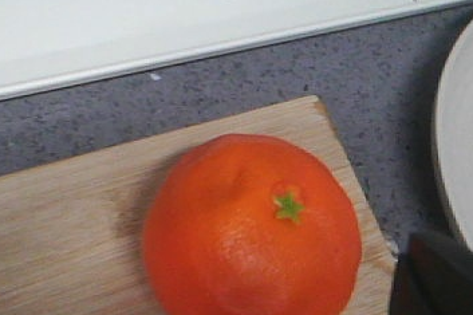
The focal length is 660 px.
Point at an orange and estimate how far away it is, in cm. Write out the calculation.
Position in the image: (252, 241)
Endpoints: (155, 198), (349, 295)
Apparent span = sqrt((349 - 155)^2 + (295 - 198)^2) = 217 px
Physical span: about 6.7 cm
Distance = focal length * physical span / apparent span = 660 * 6.7 / 217 = 20.4 cm
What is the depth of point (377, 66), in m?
0.31
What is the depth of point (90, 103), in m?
0.27
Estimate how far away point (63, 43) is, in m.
0.28
